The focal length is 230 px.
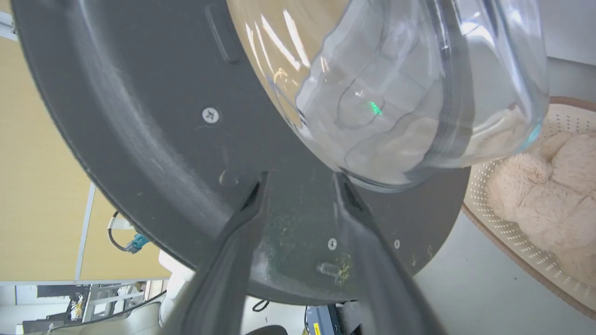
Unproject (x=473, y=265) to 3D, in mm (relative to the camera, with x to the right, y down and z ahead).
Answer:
(387, 221, 481)

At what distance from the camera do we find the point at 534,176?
34.1 cm

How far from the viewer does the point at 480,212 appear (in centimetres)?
40.6

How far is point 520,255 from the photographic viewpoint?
341 mm

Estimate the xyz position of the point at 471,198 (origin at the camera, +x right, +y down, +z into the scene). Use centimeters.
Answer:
(33.2, 6.6, 42.3)

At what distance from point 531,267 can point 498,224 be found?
7.6 centimetres

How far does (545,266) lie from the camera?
322 millimetres

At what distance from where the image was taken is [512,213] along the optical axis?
13.91 inches

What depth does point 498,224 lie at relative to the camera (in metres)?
0.38

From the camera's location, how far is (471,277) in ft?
1.58

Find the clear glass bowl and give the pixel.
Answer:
[419,93]

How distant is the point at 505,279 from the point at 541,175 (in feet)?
0.79

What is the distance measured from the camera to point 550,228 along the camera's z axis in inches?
12.84
